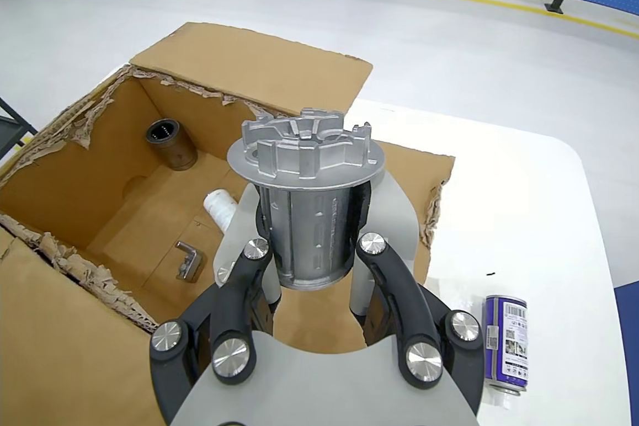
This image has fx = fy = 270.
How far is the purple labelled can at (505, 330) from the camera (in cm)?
27.6
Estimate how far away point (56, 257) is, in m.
0.22
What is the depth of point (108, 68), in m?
1.75
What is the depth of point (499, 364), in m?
0.27
